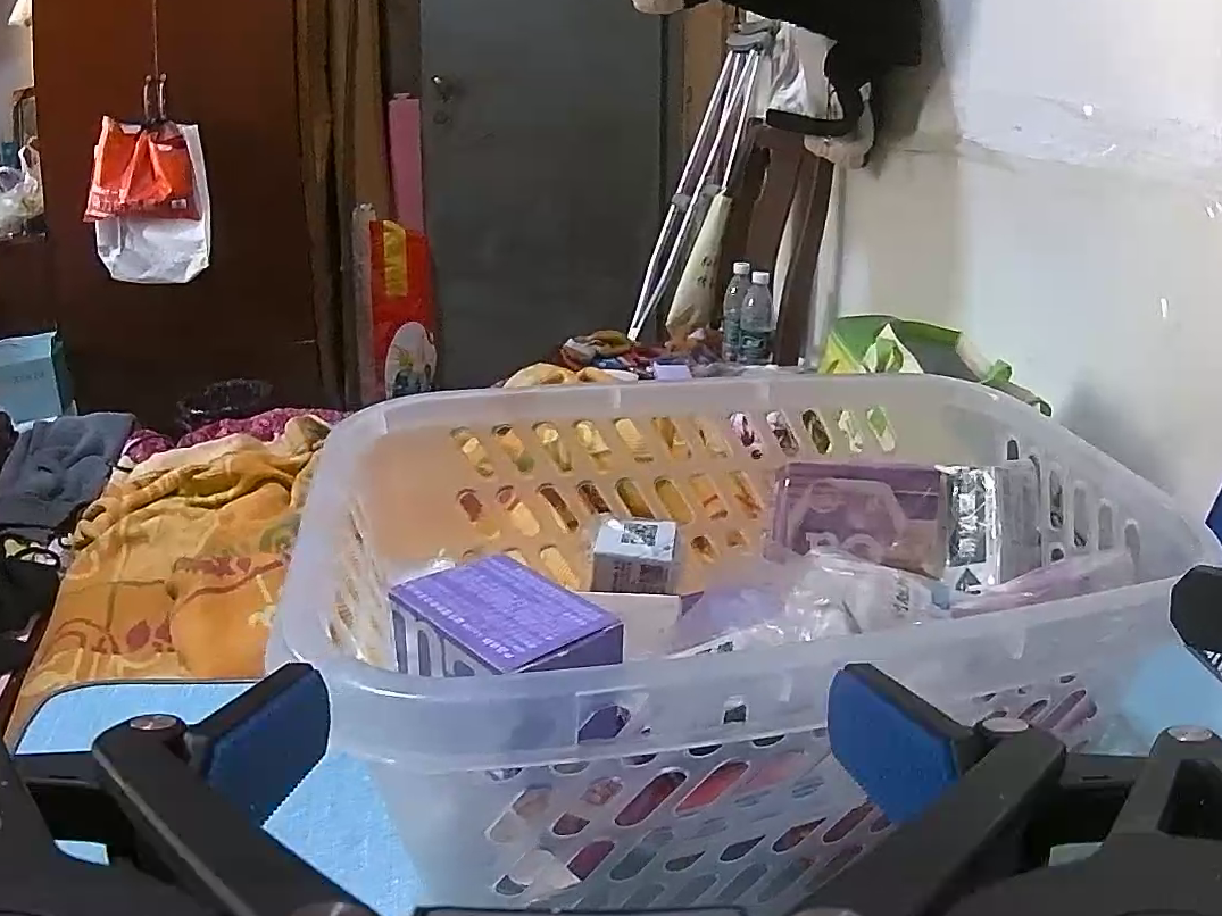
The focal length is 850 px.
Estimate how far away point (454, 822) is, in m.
0.21
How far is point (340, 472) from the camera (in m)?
0.28
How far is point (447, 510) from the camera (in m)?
0.34
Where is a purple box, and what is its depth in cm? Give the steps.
Location: (491, 616)
Endpoints: (393, 623), (599, 607)
Apparent size = √((599 − 393)² + (623 − 607)²) = 207 px
Real size ≈ 5.8 cm
Depth = focal length × real size / apparent size = 850 × 5.8 / 207 = 23.8 cm
